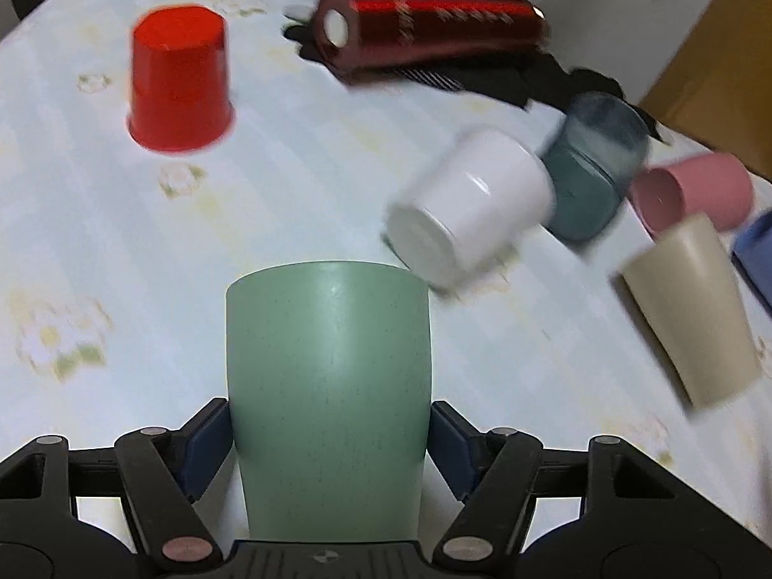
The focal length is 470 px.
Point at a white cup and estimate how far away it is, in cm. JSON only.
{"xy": [486, 192], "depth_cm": 19.5}
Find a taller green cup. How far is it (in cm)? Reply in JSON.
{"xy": [327, 344], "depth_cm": 12.0}
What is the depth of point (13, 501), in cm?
6.2
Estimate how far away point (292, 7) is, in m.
0.325
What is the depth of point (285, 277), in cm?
12.6
